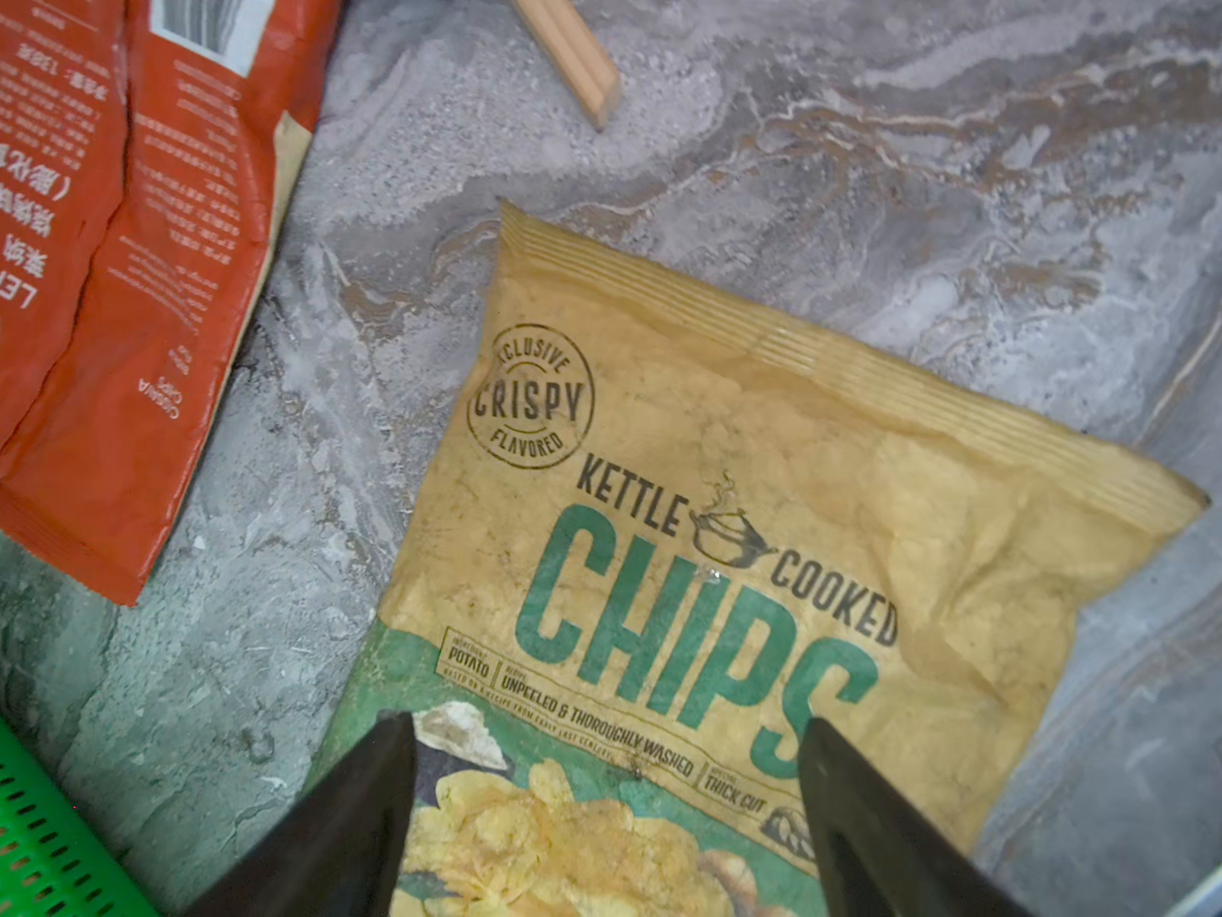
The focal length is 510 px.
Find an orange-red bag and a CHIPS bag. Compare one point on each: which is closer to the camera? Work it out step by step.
Orange-red bag: at (82, 275), depth ≈ 22.5 cm
CHIPS bag: at (735, 533), depth ≈ 16.5 cm
Depths: 16.5 < 22.5
Closer to the camera: CHIPS bag
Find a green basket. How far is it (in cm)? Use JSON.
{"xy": [1, 851], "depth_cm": 19.6}
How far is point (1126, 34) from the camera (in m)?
0.166
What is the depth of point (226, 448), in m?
0.220
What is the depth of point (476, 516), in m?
0.184
